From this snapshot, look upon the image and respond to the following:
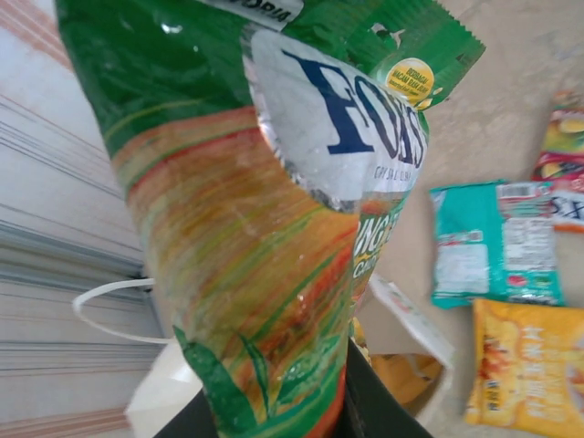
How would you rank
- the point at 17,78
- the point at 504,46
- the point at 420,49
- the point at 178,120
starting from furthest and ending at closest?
the point at 504,46, the point at 17,78, the point at 420,49, the point at 178,120

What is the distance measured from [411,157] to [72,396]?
1.818 ft

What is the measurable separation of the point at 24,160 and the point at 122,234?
21.4cm

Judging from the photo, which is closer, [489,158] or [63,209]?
[489,158]

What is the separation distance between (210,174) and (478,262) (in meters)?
0.423

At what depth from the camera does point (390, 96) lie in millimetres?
99

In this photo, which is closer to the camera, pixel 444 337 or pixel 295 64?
pixel 295 64

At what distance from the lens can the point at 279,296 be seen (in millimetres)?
59

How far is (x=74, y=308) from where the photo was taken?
56.8cm

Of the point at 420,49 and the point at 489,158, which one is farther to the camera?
the point at 489,158

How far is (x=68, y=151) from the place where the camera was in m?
0.477

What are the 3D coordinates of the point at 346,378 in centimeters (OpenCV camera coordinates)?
(1.2, 3.3, 7.2)

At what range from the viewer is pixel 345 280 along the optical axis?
0.071 m

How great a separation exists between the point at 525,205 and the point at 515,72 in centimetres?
21.7

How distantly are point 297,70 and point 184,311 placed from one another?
47mm

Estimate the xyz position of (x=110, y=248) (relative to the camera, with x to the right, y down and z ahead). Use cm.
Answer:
(-32.3, 5.8, 64.4)

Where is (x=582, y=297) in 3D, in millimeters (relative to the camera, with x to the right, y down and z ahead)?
(318, 88, 380)

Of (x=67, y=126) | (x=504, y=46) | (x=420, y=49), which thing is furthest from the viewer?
(x=504, y=46)

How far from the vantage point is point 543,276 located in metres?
0.379

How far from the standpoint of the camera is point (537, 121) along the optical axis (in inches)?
18.05

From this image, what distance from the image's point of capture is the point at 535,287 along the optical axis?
14.97 inches

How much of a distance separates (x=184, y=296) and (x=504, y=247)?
42.5 centimetres

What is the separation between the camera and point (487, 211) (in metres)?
0.415
